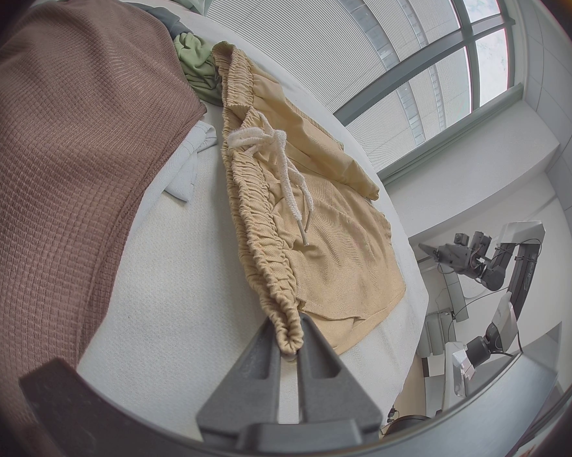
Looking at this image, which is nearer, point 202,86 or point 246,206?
point 246,206

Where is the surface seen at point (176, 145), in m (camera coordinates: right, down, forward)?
(-0.070, -0.053, 0.088)

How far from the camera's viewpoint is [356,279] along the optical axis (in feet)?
0.64

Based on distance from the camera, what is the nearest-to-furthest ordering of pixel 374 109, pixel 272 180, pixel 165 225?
pixel 165 225 < pixel 272 180 < pixel 374 109

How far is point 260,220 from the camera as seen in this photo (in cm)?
9.9

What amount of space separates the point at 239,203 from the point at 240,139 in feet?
0.17

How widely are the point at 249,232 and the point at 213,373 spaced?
7.9cm

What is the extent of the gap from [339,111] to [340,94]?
0.501ft

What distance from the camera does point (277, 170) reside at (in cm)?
13.6

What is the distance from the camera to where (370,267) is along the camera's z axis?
0.25m

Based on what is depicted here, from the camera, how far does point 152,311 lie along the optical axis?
6.2 cm

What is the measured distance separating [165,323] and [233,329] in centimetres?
3.8

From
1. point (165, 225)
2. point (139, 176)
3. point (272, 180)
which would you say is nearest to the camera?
point (139, 176)

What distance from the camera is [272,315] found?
0.07 metres

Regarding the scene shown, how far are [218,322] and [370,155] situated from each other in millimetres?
2043

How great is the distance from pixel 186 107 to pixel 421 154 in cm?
227.5

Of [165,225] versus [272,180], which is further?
[272,180]

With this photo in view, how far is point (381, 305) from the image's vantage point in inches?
9.03

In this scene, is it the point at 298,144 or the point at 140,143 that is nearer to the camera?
the point at 140,143

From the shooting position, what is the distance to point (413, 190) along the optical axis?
5.534 feet

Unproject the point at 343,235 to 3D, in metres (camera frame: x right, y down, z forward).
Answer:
(0.078, 0.010, 0.222)

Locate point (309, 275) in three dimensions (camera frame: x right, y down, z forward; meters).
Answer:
(0.019, 0.039, 0.135)

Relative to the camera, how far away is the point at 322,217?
201 mm
